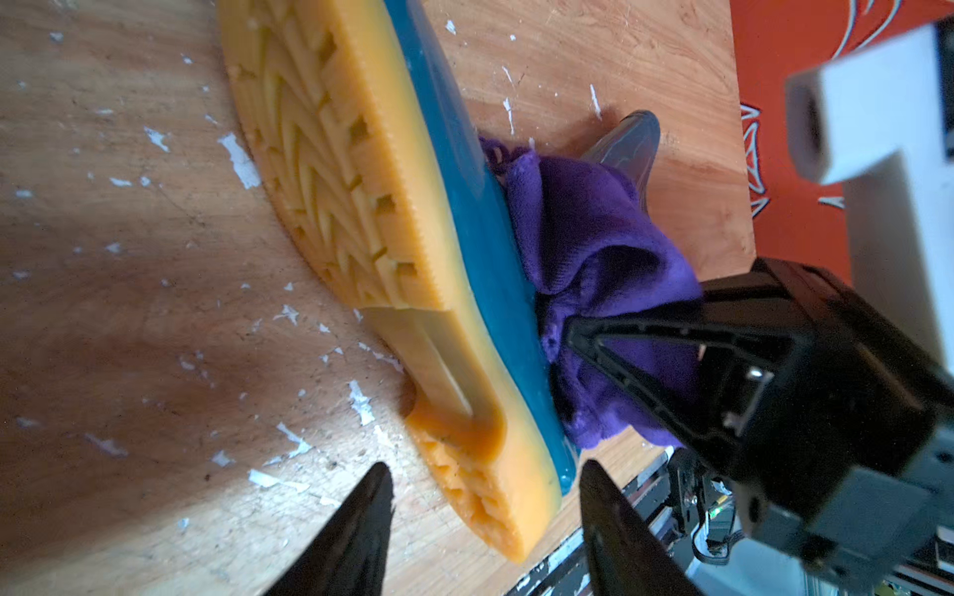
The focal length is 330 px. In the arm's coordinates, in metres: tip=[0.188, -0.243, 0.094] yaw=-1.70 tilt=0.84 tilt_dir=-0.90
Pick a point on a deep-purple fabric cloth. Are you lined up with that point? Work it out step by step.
Deep-purple fabric cloth: at (604, 265)
Where the gripper would land if lowered straight down: (381, 416)
Error right in the image: about 0.063 m
Error up in the image: about 0.063 m
Image right, in the arm's axes = (cos(yaw), sin(yaw)) = (cos(-1.70), sin(-1.70)) = (-0.129, -0.992)
Image up, in the arm's axes = (-sin(yaw), cos(yaw)) = (0.992, -0.129)
Move = error right * image right + error up * image up = 0.063 * (-0.129, -0.992) + 0.063 * (0.992, -0.129) = (0.054, -0.071) m
New position = tip + move = (0.188, -0.243) + (0.054, -0.071) = (0.242, -0.314) m
Length of the move = sqrt(0.054^2 + (-0.071)^2) = 0.089 m
Lined up (within 0.02 m)? 0.089 >= 0.02, so no
